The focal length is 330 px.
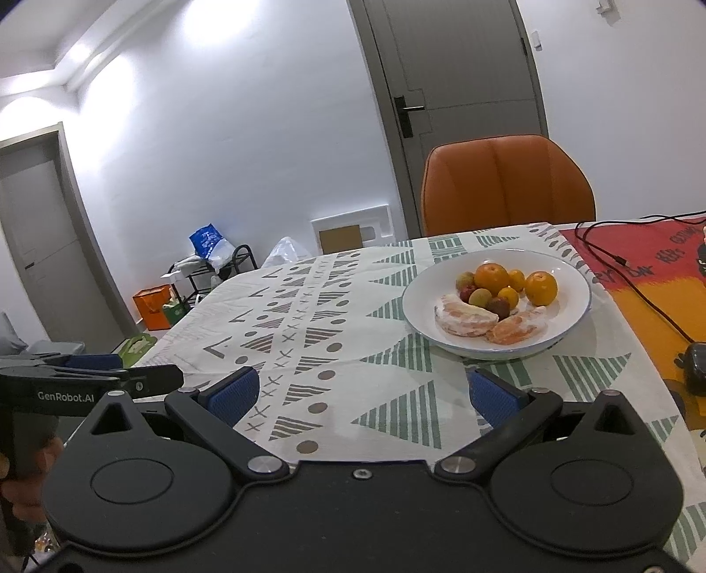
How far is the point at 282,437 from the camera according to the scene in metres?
0.263

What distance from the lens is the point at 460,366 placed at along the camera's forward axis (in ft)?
0.956

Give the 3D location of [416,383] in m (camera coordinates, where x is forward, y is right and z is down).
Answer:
(0.288, 0.048, 0.083)

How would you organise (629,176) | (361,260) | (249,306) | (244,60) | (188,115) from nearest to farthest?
(249,306)
(361,260)
(629,176)
(244,60)
(188,115)

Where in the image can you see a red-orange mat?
[653,282]

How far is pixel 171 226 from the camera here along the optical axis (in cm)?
205.0

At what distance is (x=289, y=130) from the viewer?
1661mm

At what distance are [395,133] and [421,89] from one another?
0.282 meters

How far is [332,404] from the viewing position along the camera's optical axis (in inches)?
11.41

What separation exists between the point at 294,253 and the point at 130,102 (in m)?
1.739

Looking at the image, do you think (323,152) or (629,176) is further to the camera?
(323,152)

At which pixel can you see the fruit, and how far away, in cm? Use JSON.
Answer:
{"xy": [498, 306], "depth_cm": 32.0}

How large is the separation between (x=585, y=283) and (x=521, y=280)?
8.5 centimetres

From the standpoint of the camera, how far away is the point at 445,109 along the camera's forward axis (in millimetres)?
1482

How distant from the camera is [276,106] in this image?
160.0 cm

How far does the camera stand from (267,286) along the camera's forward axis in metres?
0.592

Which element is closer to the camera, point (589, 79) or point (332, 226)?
point (589, 79)

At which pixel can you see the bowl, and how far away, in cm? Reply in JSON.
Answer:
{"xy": [569, 282], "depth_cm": 31.2}

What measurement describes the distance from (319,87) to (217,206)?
986mm

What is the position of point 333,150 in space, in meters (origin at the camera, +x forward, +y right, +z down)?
(1.684, -0.158, -0.771)
